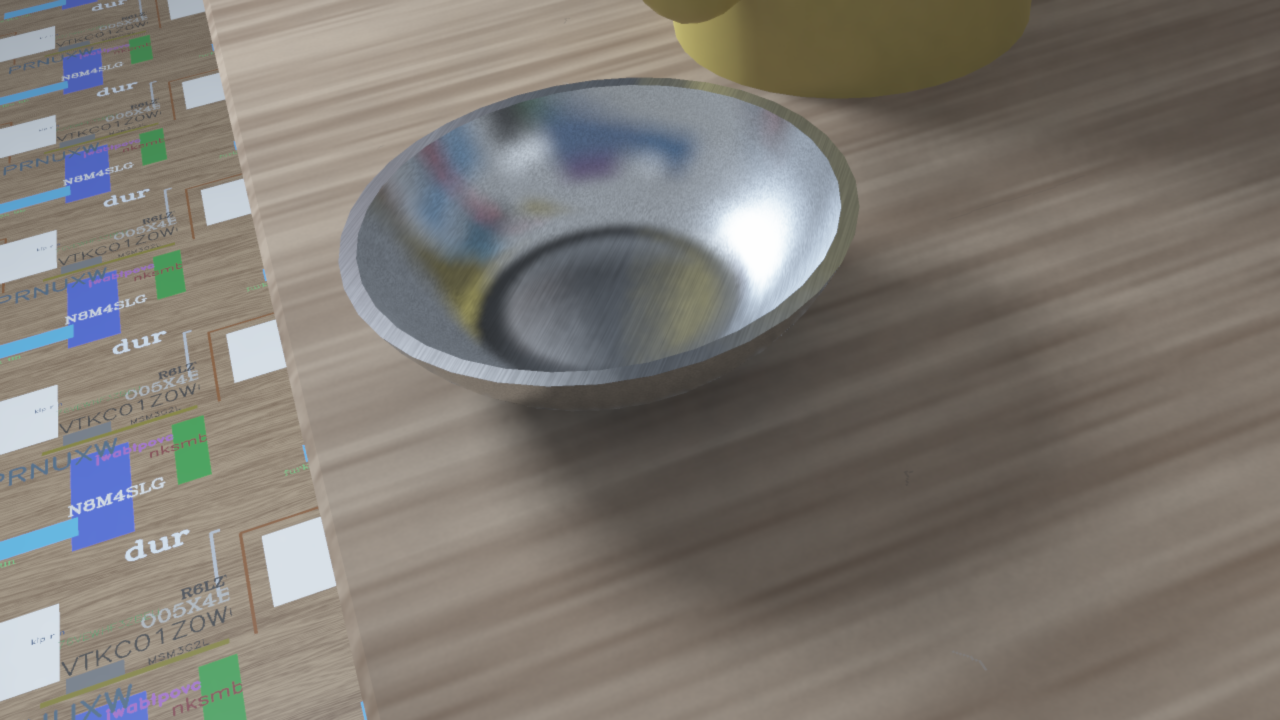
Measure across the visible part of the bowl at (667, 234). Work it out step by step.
Actual size ≈ 8.6 cm
Edges: (343, 285), (858, 204)
Apparent size = √((858 - 343)² + (285 - 204)²) = 521 px
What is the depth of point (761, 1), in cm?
26.8
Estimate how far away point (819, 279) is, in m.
0.192
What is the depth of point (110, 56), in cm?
198.7
